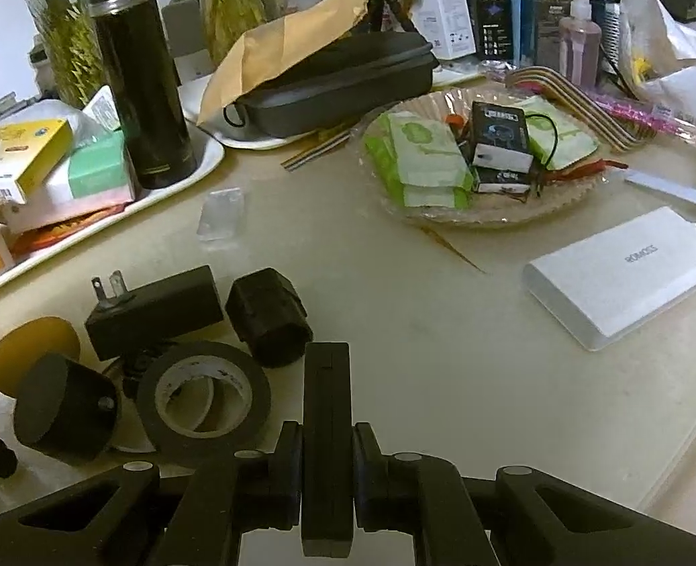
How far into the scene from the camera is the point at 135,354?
287mm

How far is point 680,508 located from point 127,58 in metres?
0.530

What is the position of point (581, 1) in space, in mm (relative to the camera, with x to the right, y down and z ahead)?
(282, -341, 490)

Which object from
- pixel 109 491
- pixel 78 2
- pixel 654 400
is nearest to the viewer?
pixel 109 491

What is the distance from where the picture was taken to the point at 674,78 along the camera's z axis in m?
0.424

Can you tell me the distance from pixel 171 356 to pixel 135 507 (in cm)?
20.7

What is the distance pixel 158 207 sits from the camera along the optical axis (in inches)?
18.07

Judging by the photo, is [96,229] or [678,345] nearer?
[678,345]

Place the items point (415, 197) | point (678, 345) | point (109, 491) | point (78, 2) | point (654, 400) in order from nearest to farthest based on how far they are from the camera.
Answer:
point (109, 491) → point (654, 400) → point (678, 345) → point (415, 197) → point (78, 2)

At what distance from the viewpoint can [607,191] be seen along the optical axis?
1.329 feet

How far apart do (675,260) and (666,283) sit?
30 mm

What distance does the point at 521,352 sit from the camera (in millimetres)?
292

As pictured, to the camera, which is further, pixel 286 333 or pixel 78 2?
pixel 78 2

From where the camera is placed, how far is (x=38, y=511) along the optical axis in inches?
2.48

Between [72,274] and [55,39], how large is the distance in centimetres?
28.8

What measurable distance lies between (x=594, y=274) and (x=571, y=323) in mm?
40

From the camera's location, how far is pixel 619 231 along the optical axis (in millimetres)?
333

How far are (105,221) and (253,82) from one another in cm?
18.7

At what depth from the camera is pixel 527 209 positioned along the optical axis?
0.368 metres

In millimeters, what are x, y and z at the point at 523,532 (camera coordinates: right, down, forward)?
(29, 39, 70)

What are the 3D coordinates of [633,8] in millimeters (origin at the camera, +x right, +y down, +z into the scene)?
(338, -328, 460)

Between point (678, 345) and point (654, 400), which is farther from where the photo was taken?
point (678, 345)

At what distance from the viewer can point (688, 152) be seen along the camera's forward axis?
42.6 cm
